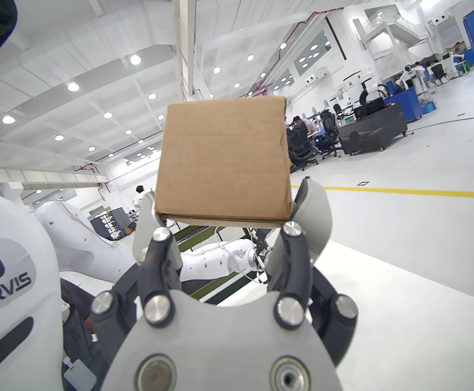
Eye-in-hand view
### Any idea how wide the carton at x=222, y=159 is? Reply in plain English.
Roughly 79 mm.

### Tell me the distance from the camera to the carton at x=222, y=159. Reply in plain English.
109 mm, roughly.

